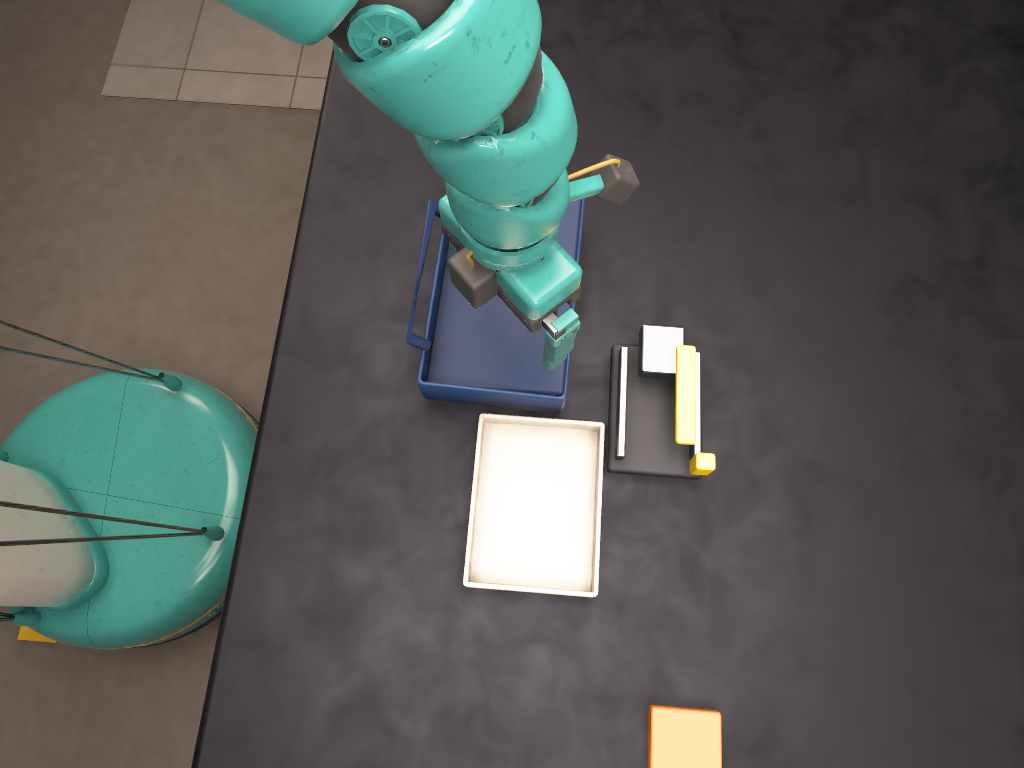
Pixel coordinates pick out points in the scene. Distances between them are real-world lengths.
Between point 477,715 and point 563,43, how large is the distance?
73.4 cm

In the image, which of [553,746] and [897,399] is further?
[897,399]

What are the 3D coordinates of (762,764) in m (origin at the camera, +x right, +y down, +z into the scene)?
(0.213, 0.324, 0.598)

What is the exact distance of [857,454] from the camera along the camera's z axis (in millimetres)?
681

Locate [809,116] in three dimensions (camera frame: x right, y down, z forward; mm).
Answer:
(340, -306, 802)

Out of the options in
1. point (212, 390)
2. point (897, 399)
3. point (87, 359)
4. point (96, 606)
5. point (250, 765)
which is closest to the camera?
point (250, 765)

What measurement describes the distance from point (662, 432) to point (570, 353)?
117mm

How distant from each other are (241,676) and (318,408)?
0.250 meters

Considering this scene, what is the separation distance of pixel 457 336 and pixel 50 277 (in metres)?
1.467

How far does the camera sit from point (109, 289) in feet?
5.481

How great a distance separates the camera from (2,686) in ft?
4.597

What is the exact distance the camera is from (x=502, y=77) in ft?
1.005

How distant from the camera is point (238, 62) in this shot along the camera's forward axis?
1.872 m

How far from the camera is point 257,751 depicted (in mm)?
601

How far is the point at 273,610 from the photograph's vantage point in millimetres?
637

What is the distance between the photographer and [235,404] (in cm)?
145.4

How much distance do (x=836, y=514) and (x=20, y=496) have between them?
1.224 meters

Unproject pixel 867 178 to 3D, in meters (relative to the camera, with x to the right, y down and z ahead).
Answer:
(0.393, -0.227, 0.777)

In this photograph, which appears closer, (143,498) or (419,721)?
(419,721)

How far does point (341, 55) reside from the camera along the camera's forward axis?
310mm

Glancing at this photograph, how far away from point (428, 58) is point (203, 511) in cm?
121.8

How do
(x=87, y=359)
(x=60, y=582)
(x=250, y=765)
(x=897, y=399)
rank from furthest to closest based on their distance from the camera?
1. (x=87, y=359)
2. (x=60, y=582)
3. (x=897, y=399)
4. (x=250, y=765)

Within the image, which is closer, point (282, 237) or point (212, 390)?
point (212, 390)
